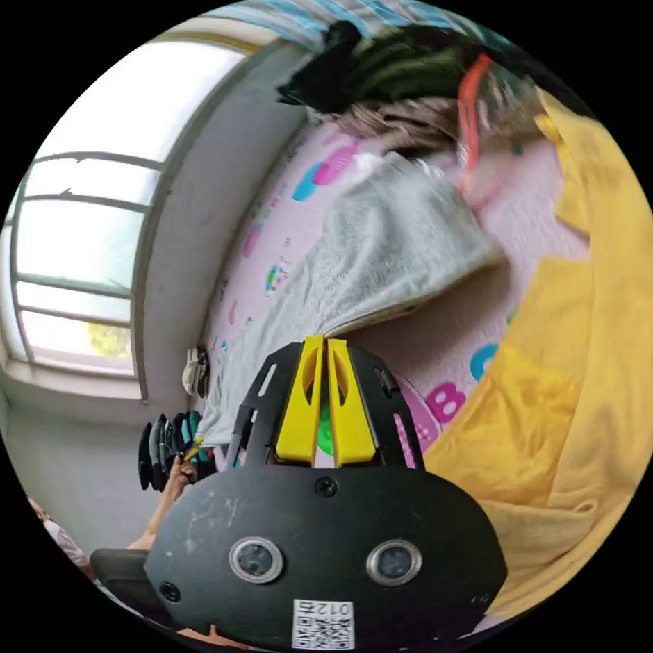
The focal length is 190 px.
What's the depth to the spot at (317,223)?
42.5 cm
The spot at (178,187) is how far from the camera?
63.7 cm
Find the distance between the spot at (329,185) and the camera.
41.6 cm
What's the distance to the spot at (449,399) from the camera position?
18.7 cm
Along the viewing direction, how far away is the spot at (162,299)?
93.6 cm
Please compute the straight-line distance between the spot at (162,299) and the spot at (317,223).
110.6 cm
Taking depth into account, what's the distance between the spot at (163,310) and the spot at (177,307)?
9.9 cm
Depth to the spot at (163,310), please.
98.5 cm
